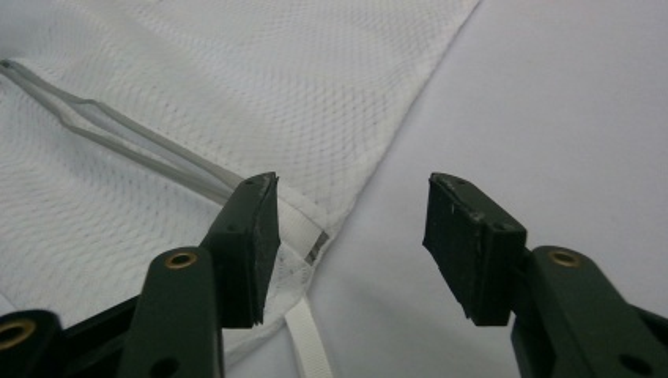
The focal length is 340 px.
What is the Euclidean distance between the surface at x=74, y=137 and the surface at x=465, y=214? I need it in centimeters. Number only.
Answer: 23.3
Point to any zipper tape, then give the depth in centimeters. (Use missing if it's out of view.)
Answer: x=158, y=155, 19.4 cm
